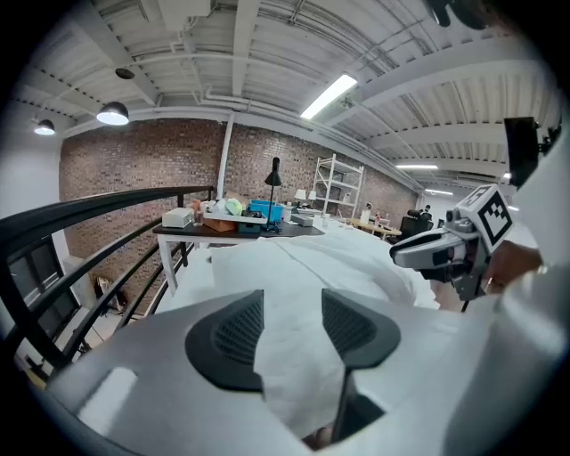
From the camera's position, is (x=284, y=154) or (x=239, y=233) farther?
(x=284, y=154)

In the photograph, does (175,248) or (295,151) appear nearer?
(175,248)

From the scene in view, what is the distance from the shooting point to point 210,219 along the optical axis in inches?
31.27

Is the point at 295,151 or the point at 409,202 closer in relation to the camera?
the point at 295,151

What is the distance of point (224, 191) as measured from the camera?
104.47 inches

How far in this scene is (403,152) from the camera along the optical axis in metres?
3.137

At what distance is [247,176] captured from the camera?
273.1 cm

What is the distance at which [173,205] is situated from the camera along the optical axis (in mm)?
2338

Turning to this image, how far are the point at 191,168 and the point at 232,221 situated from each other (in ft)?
8.192

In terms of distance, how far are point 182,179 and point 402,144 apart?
4.953 metres

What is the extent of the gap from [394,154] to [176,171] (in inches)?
238.14

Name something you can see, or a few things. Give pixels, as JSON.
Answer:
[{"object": "pillowcase", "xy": [295, 356]}]

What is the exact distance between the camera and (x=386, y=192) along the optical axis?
4.361m

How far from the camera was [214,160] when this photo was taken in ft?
7.954

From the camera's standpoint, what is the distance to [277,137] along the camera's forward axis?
271.4cm

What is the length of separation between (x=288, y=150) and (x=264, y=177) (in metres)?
0.834

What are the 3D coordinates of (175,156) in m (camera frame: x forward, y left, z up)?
(2.101, 2.330, 1.414)

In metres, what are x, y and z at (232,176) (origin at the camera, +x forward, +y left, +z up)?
(2.627, 1.191, 1.019)
